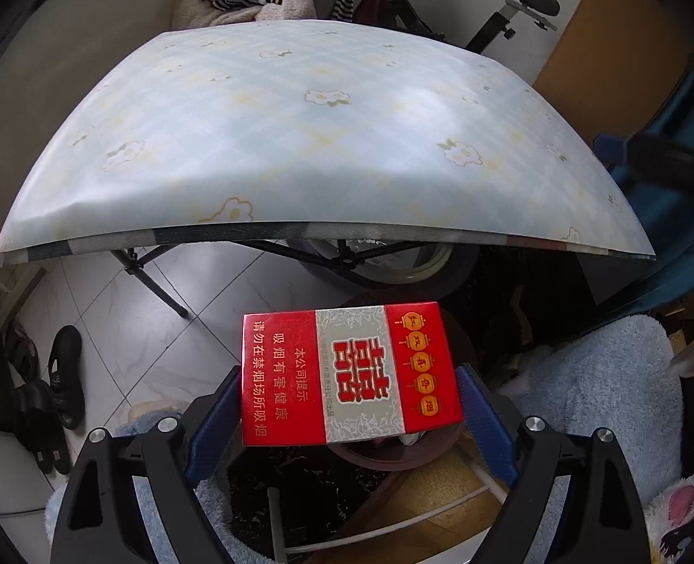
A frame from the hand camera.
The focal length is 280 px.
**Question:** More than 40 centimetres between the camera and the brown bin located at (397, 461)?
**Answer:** nope

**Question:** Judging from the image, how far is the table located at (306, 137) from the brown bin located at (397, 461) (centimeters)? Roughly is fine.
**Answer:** 38 centimetres

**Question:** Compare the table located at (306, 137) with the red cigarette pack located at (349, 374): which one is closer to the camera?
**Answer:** the red cigarette pack

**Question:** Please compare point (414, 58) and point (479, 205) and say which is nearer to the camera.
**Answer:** point (479, 205)

